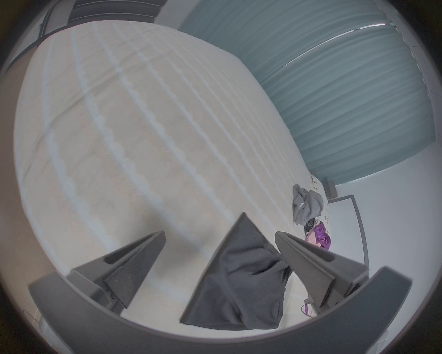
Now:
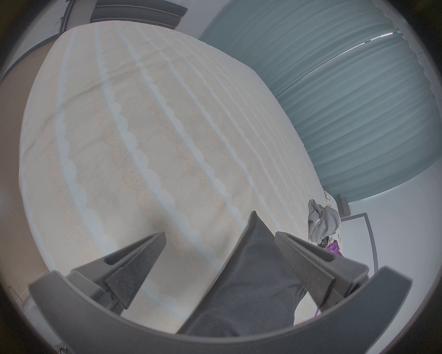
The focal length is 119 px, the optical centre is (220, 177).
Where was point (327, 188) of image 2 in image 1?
[313, 172]
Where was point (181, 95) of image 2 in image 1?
[161, 97]
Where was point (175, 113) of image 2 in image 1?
[156, 116]
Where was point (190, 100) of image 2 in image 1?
[169, 101]
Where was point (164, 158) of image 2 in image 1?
[149, 163]
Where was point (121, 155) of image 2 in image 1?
[112, 165]
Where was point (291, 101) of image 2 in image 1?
[277, 87]
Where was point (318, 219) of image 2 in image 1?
[302, 203]
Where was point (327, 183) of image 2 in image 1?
[313, 166]
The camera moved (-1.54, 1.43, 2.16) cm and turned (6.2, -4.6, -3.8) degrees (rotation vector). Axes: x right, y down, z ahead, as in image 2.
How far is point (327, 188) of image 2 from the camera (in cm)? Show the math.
Match in image 1: (313, 172)
Lens distortion: too large to triangulate
Depth ≈ 126.5 cm
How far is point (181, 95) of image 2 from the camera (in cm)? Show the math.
Match in image 1: (161, 97)
Lens distortion: too large to triangulate
Depth ≈ 19.5 cm
